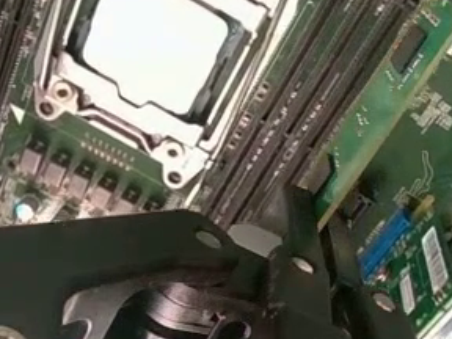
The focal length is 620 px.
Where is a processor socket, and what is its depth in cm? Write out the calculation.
Pixel: (171, 18)
Endpoints: (52, 1), (261, 74)
Span in pixels = √((261 − 52)² + (74 − 1)²) = 221 px
Physical span ≈ 7.7 cm
Depth = focal length × physical span / span in pixels = 620 × 7.7 / 221 = 21.6 cm
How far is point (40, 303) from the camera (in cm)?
8.3
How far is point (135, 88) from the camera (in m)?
0.226
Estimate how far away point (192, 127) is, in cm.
23.2
